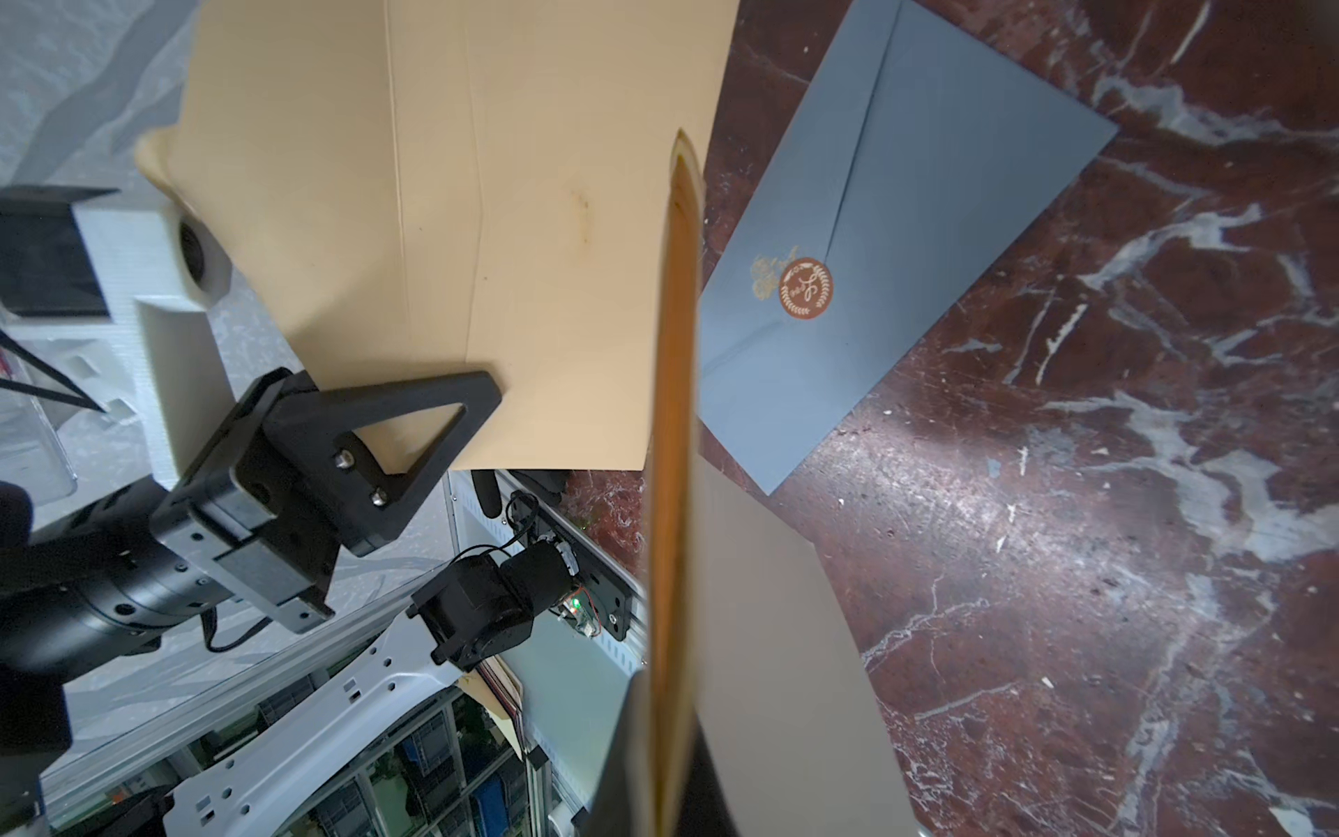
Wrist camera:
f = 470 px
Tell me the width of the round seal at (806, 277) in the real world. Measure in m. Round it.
0.03 m.
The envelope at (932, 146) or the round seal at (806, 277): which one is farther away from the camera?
The round seal.
